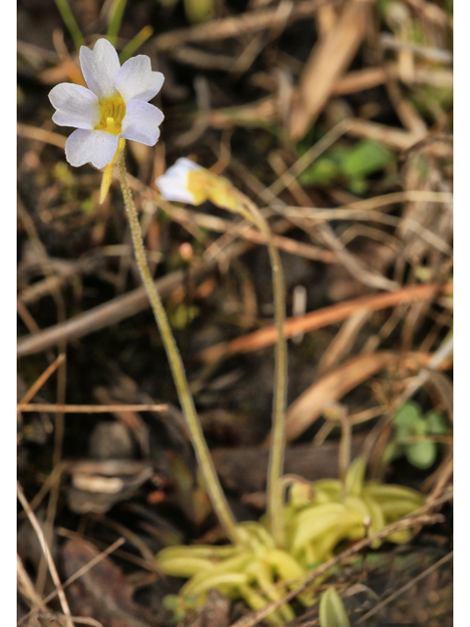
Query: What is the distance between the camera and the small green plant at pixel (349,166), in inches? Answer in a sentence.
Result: Seen from the camera, the small green plant at pixel (349,166) lies at a depth of 6 in.
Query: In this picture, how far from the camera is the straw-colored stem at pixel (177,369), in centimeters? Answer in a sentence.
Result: From the lens, the straw-colored stem at pixel (177,369) is about 11 cm away.
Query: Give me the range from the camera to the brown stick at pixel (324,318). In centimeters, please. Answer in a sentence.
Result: Looking through the camera, the brown stick at pixel (324,318) is about 14 cm away.
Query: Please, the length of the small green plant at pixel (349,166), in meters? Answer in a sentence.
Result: The longest measurement of the small green plant at pixel (349,166) is around 0.02 m.
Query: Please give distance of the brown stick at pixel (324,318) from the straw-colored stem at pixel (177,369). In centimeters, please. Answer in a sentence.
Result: The estimated distance from the straw-colored stem at pixel (177,369) to the brown stick at pixel (324,318) is 4 cm.
